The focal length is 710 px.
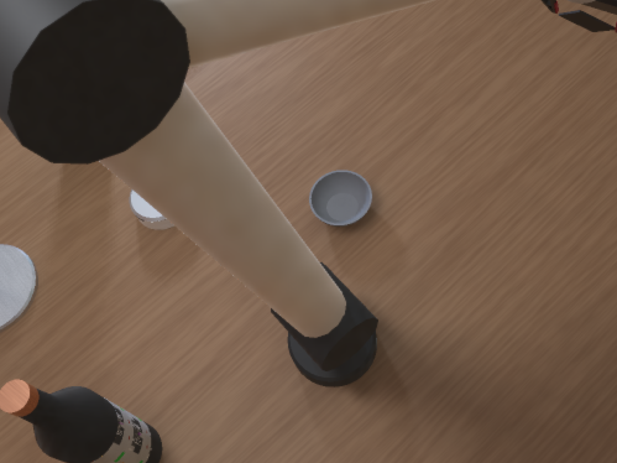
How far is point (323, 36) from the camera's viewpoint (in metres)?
1.174

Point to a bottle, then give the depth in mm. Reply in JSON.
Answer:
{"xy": [85, 430], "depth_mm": 722}

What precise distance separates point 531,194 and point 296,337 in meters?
0.409

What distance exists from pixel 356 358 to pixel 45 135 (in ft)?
2.087

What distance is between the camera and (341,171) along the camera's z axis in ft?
3.338

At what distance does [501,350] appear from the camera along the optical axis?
2.966 feet

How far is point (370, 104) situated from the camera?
110.2cm

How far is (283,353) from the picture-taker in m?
0.943

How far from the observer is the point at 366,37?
1.161 m

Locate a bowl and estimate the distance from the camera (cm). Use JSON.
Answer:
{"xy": [340, 198], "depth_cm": 103.0}

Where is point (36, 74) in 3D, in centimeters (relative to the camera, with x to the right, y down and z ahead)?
(-10.8, -6.2, 28.8)

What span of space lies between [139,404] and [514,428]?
481mm

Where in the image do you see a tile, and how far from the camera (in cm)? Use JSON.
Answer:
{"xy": [586, 21], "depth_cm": 75.6}

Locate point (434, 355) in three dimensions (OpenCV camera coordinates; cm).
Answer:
(16.3, 16.0, 91.3)

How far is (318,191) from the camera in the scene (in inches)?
40.22

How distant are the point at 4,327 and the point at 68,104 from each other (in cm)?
78.8

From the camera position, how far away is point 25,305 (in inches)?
39.90
